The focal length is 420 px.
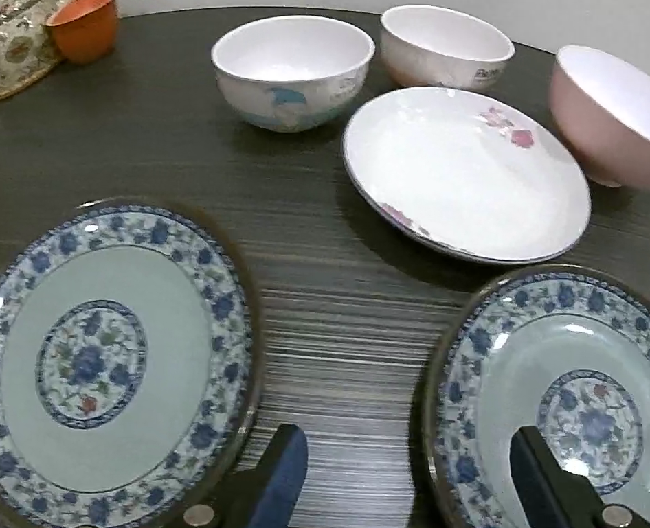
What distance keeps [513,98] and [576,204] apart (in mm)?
162

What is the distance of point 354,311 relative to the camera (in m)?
0.222

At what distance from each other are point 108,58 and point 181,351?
0.374 metres

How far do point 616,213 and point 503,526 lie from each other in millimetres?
260

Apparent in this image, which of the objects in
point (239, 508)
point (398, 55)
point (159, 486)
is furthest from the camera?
point (398, 55)

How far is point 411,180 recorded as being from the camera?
10.86 inches

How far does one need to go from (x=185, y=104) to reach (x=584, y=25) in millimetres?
471

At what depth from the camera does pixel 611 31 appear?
1.301 ft

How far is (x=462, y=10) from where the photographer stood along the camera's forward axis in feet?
1.416

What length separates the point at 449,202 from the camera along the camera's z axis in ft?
0.877

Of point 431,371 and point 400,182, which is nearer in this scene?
point 431,371

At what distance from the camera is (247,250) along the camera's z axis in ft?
0.795

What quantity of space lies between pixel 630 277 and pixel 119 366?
331mm

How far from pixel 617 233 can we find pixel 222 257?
0.917 ft

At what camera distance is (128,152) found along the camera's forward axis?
29.2 centimetres

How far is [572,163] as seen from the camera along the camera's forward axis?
26.6 cm

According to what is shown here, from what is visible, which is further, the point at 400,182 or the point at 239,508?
the point at 400,182

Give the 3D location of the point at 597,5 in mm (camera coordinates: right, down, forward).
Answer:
(312, -342, 377)

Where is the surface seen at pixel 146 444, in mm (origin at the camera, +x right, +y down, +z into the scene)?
(-89, 81, 177)

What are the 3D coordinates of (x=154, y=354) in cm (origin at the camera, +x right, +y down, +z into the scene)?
(-9.0, 4.4, 20.5)

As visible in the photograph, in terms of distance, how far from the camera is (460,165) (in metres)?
0.290

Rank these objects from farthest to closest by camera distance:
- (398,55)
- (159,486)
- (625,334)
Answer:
(398,55)
(625,334)
(159,486)
